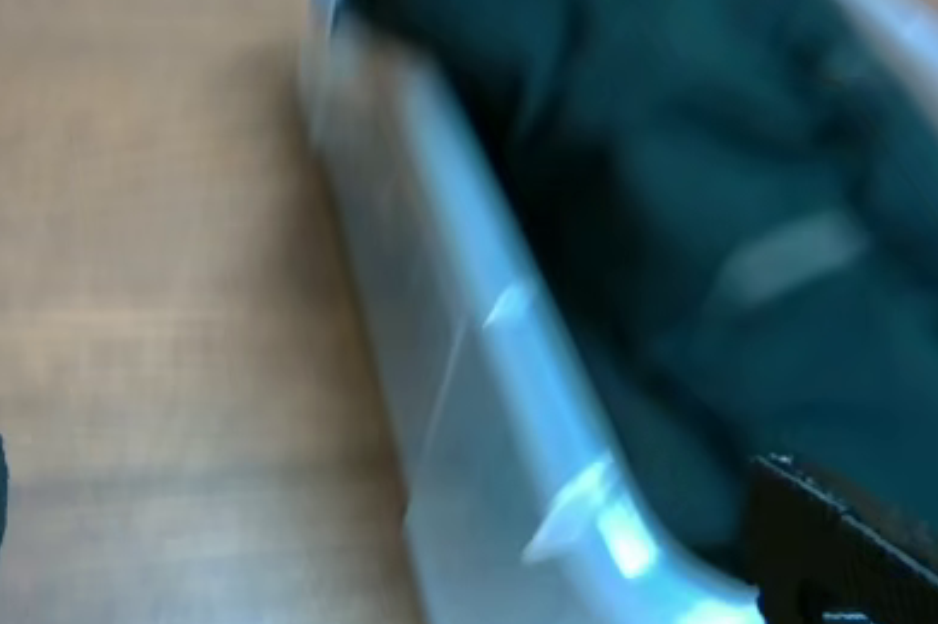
Along the gripper's pointing direction, would the dark cloth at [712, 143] lie beyond a 5cm advance?
Yes.
can u tell if the container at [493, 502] is left or right of gripper
Right.
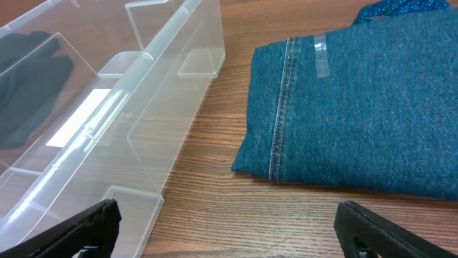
Along the gripper's pointing direction, would the dark cloth at [353, 128] lie beyond a 8cm advance?
Yes.
can u tell if the dark cloth at [353, 128] is left or right of gripper
Right.
